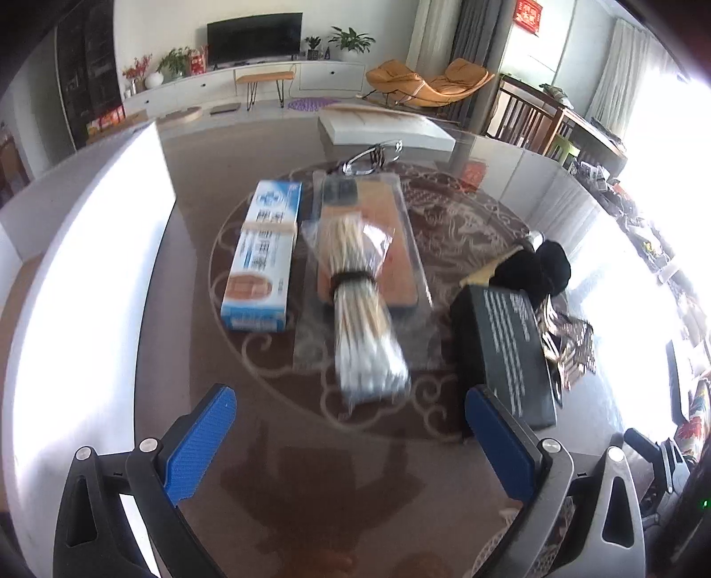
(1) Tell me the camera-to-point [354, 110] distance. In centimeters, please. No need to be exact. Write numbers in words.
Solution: thirty-nine centimetres
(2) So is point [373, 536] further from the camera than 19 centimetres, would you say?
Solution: no
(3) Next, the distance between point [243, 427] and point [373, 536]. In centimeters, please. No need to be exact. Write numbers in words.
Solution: ten centimetres
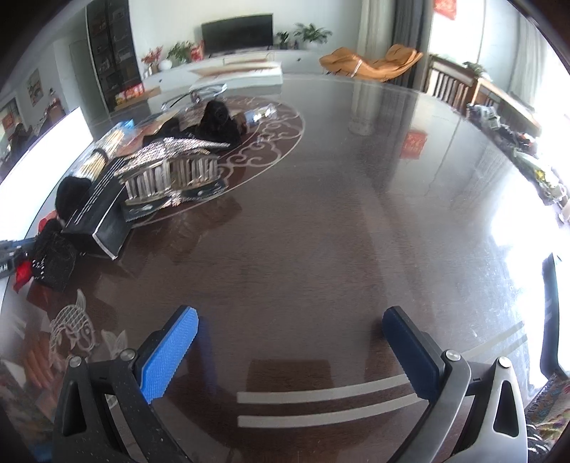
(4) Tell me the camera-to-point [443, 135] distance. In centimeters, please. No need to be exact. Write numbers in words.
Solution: twenty-seven centimetres
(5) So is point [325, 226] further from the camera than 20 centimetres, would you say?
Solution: no
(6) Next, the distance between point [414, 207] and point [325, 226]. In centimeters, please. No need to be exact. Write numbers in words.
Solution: nine centimetres
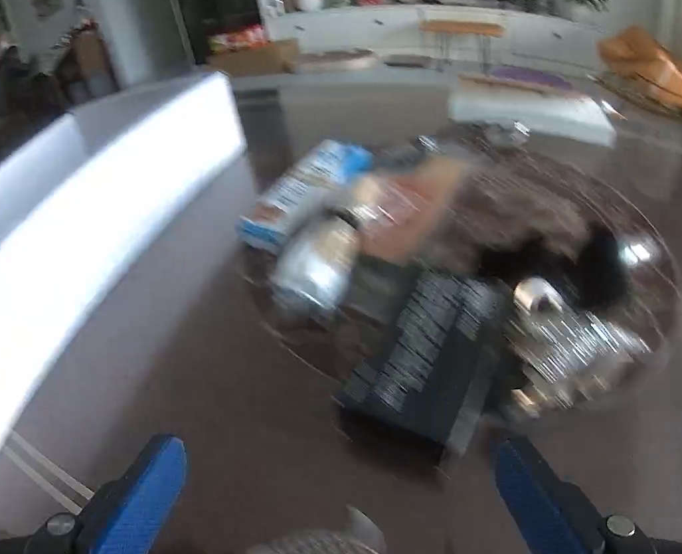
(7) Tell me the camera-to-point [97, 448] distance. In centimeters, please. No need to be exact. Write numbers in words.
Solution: twenty-one centimetres
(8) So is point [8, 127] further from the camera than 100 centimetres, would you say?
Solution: yes
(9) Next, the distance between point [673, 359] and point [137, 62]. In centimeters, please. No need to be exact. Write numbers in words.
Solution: four hundred ninety-six centimetres
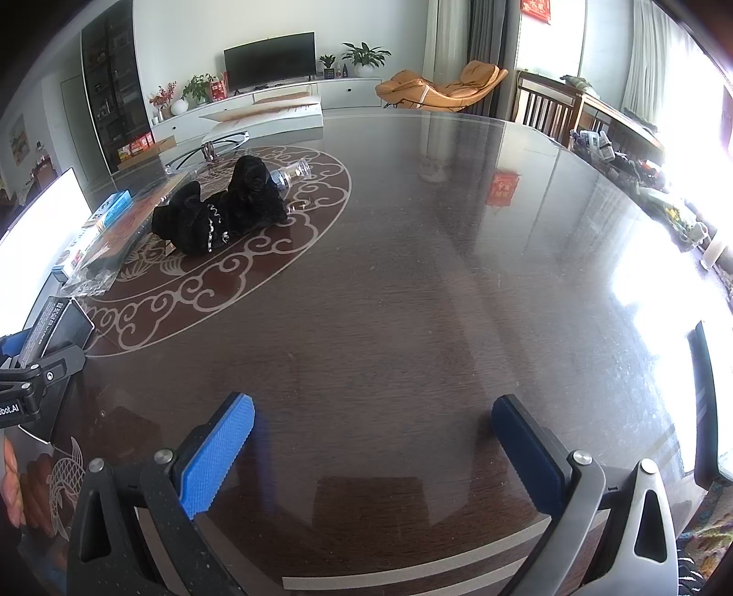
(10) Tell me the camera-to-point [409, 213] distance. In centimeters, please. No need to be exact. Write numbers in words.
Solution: twenty-one centimetres
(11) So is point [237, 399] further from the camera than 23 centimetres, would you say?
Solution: no
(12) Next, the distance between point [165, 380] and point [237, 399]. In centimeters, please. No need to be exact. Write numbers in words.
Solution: six centimetres
